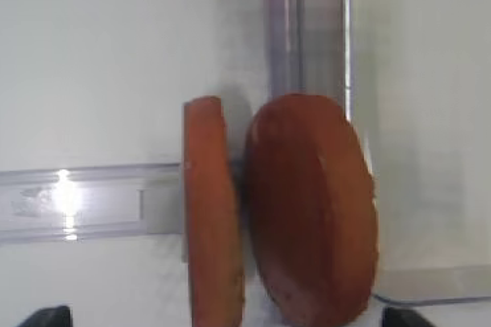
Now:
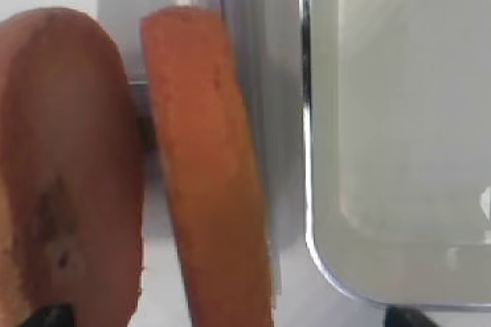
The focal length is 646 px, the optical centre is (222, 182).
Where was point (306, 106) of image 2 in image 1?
hidden
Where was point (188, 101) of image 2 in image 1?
[327, 133]
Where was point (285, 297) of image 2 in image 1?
hidden
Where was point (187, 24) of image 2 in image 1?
[309, 100]
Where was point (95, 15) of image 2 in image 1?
hidden
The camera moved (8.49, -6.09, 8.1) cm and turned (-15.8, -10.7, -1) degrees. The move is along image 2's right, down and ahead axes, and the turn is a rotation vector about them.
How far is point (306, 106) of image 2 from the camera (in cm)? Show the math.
Same point in image 1: hidden, so can't triangulate
Depth ≈ 20.5 cm
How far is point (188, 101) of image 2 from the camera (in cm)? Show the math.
Same point in image 1: (327, 133)
Lens distortion: small
Corrected for the turn = (327, 133) rotated by (15.8, 10.7, 1) degrees = (471, -60)
Disparity in x = 471 − 188 = 283 px
Pixels from centre = 471 − 222 = 249 px
Depth = (focal length × move right − pixels from centre × move ahead) / disparity = (646 × 8.49 − 249 × 8.1) / 283 = (5484.54 − 2016.9) / 283 = 3467.64 / 283 = 12.3 cm
